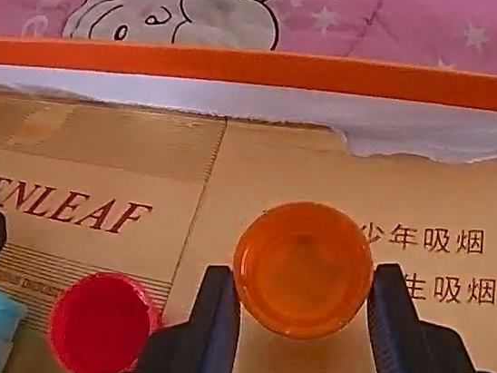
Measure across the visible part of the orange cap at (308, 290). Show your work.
Actual span ≈ 3.1 cm
Opposite edges: (288, 202), (319, 338)
Span in the image = √((319 - 288)² + (338 - 202)²) = 139 px
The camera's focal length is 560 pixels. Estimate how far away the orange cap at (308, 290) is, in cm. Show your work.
Depth = focal length × actual span / span in the image = 560 × 3.1 / 139 = 12.5 cm
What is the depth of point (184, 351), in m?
0.09
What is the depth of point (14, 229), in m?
0.17
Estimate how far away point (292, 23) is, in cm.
21.2
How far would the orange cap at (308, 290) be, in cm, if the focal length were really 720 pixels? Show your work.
Depth = focal length × actual span / span in the image = 720 × 3.1 / 139 = 16.1 cm
